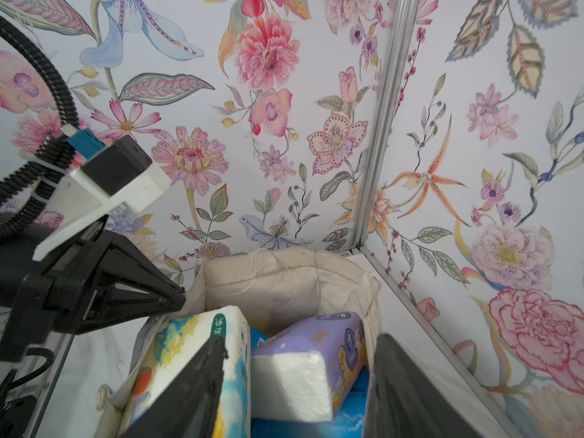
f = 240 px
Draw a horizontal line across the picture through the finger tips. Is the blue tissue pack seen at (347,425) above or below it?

Below.

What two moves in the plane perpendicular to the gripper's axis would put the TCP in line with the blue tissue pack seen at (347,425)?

4.2 centimeters right / 16.5 centimeters down.

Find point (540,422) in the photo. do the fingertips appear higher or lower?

Higher.

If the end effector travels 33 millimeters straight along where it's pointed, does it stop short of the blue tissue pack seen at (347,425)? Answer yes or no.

yes

